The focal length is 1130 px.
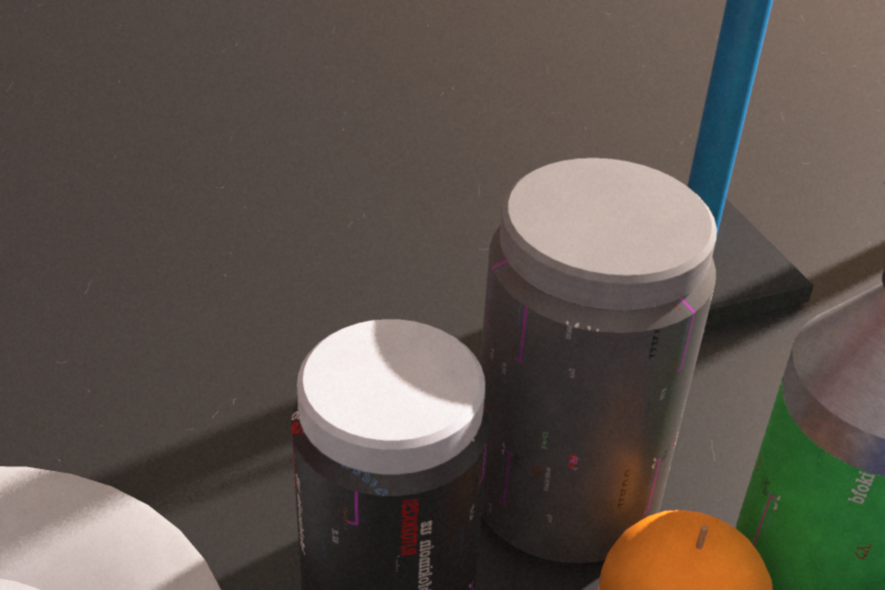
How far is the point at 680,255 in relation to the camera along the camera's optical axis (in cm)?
37.1

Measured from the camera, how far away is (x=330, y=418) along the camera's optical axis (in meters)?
0.346

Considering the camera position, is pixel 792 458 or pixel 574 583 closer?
pixel 792 458

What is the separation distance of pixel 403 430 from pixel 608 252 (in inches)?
3.58

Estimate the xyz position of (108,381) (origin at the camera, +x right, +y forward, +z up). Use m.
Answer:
(-0.156, 0.524, -0.040)

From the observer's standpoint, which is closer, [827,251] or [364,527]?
[364,527]

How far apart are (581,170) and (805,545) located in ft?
0.511

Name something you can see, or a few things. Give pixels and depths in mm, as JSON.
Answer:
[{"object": "jar", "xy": [589, 350], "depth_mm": 376}]

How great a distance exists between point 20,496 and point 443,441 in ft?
0.669

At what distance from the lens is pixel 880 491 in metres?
0.371

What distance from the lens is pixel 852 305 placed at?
0.376 m

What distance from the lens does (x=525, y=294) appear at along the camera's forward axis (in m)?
0.380

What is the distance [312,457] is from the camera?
0.357 metres

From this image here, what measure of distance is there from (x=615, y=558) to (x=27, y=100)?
505 mm

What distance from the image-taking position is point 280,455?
492mm

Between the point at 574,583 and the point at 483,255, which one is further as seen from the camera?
the point at 483,255

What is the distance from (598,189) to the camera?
0.400 m

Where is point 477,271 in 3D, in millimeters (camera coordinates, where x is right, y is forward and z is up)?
(19, 600, 13)
